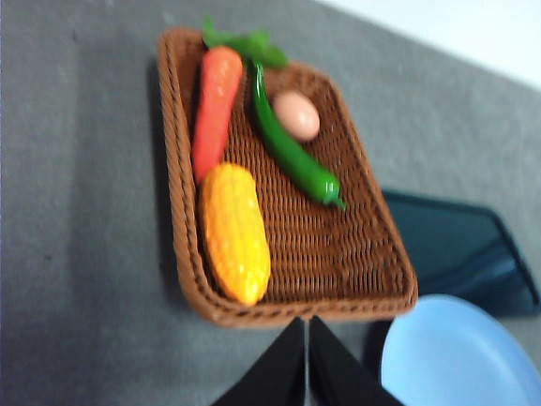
Prompt: What side-to-side motion aligns the claw with the brown woven wicker basket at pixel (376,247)?
[A] left by 62mm
[B] right by 62mm
Response: B

Prompt: So is the glossy orange-yellow toy corn cob left of the fingers, or right of them?
[A] left
[B] right
Response: A

Prompt: Could you tell me the side and height adjustment to line the gripper up with the pale egg?
[A] left by 13mm and down by 23mm
[B] left by 13mm and up by 23mm
Response: B

Prompt: From the wrist camera view, is the red-orange carrot on the gripper's left side?
[A] Yes
[B] No
Response: A

Prompt: Must the jaws be moved left so they line up with the long green pepper?
[A] No
[B] Yes
Response: B

